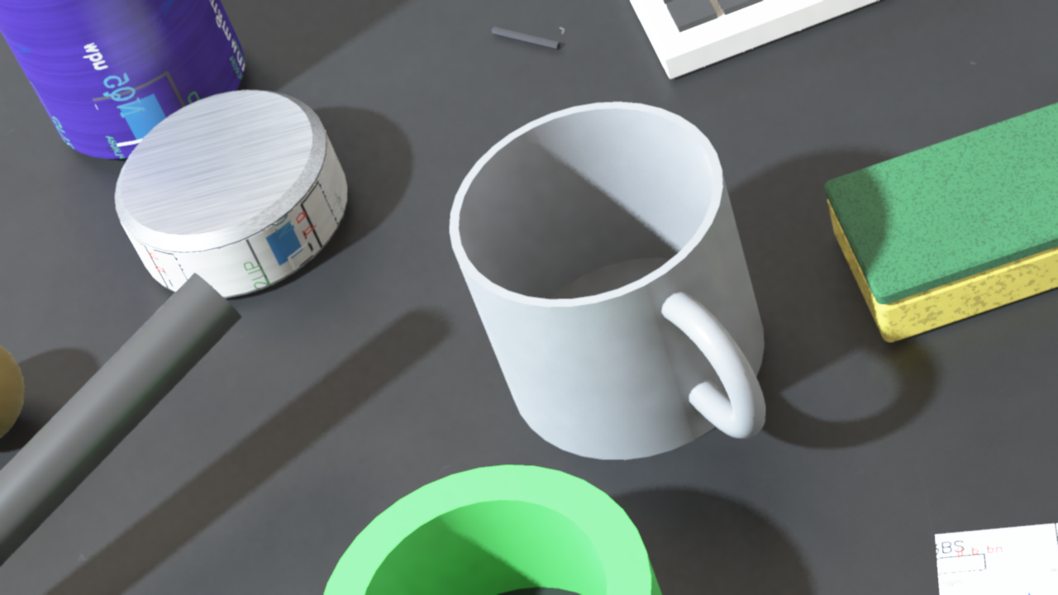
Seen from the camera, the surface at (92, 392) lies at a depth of 0.705 metres.
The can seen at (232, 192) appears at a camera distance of 0.801 metres.
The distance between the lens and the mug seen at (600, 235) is 0.760 metres.
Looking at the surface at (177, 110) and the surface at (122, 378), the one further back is the surface at (177, 110).
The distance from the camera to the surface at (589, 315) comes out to 0.662 metres.
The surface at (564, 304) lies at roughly 0.661 metres from the camera.
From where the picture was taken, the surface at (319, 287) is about 0.807 metres away.
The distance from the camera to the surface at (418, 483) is 0.732 metres.
